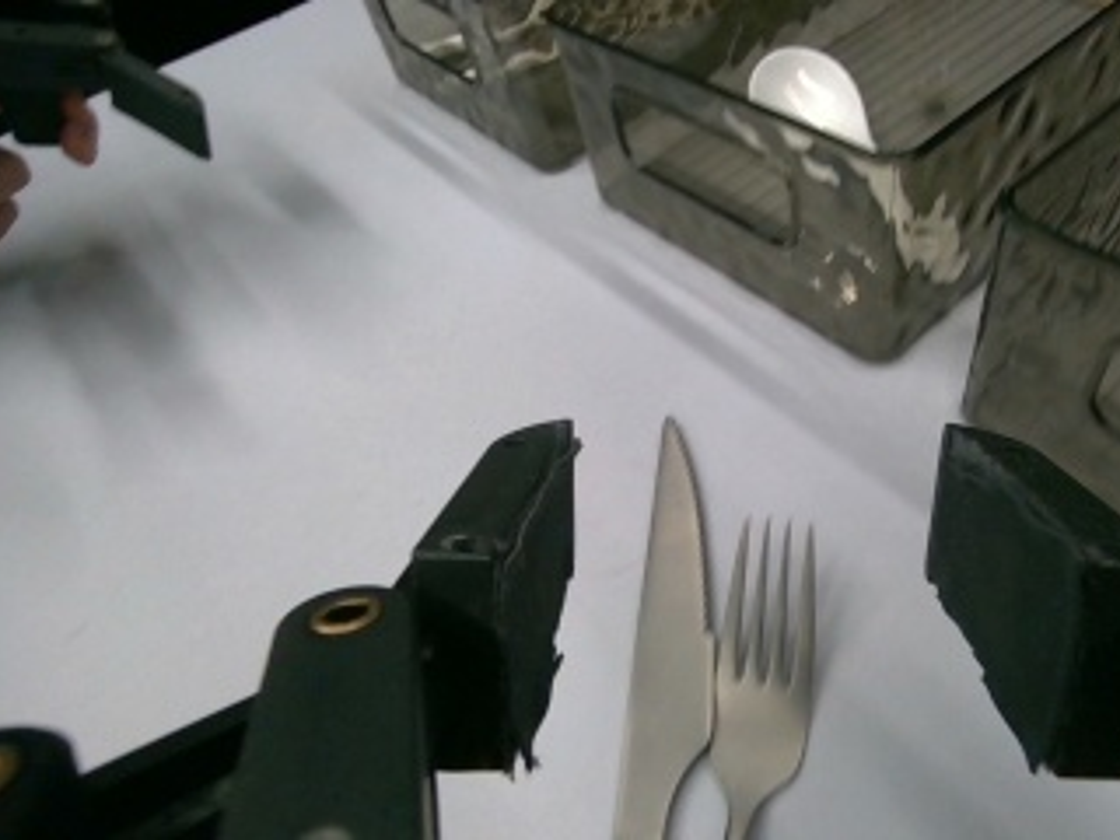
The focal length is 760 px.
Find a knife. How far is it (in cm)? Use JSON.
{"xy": [670, 691], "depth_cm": 18.6}
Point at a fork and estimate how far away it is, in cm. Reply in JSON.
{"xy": [764, 677], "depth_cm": 18.5}
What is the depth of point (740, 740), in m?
0.177
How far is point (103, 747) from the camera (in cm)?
20.4
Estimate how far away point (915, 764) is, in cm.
16.9
